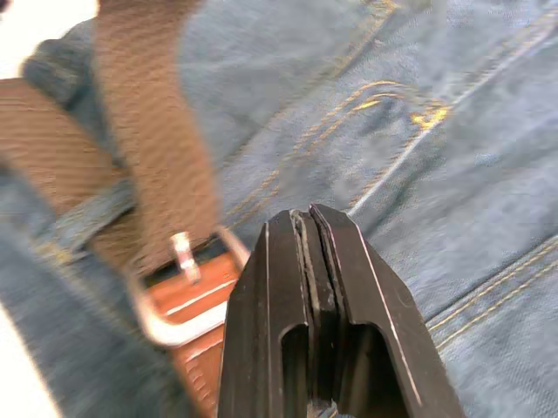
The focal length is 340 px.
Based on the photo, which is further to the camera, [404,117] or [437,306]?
[404,117]

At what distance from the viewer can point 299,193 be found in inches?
6.52

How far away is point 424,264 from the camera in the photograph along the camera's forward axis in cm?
14.4

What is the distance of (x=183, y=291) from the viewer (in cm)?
10.8

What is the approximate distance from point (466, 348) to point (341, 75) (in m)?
0.163

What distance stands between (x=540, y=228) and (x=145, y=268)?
17.0 cm

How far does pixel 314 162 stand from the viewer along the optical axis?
0.176m

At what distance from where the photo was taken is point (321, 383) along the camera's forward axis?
0.064 meters

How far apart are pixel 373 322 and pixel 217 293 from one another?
63mm

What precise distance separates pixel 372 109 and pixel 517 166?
7.9cm

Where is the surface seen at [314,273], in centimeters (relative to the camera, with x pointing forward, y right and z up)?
(6.7, 0.7, -1.3)

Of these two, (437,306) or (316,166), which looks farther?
(316,166)

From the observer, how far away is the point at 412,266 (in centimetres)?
14.3

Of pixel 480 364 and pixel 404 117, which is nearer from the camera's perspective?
pixel 480 364

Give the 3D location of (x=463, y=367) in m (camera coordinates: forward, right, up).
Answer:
(0.127, 0.070, -0.061)

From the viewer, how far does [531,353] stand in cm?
12.9

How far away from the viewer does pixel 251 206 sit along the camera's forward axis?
0.161m
